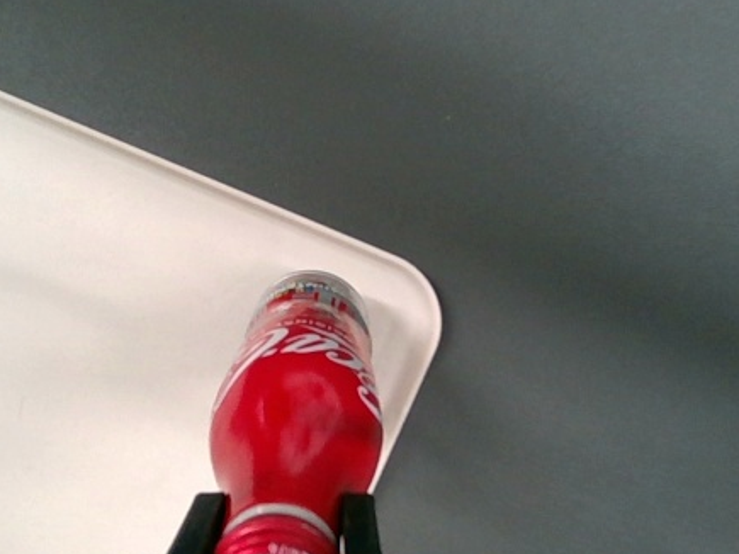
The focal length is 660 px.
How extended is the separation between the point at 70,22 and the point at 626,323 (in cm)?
31.8

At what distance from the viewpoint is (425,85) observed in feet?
1.084

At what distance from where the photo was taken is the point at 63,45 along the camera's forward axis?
0.326 meters

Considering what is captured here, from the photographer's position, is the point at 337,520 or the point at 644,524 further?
the point at 644,524

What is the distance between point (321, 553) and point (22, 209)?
0.287 m

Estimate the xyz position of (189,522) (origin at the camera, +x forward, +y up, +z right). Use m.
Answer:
(0.131, -0.051, -0.037)

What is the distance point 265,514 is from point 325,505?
0.056 ft

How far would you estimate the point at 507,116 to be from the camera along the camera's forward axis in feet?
1.088

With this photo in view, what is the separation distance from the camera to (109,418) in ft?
1.082

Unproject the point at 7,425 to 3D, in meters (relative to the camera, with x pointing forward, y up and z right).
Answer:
(0.329, -0.079, -0.192)

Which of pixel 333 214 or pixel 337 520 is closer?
pixel 337 520

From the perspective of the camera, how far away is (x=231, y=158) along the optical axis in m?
0.329

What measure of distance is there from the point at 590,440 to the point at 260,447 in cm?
24.4

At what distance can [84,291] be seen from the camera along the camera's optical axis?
32.8 centimetres

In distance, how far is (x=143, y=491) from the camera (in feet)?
1.085

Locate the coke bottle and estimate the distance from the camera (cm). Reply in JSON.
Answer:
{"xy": [296, 417], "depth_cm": 14.3}

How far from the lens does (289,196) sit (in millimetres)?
330
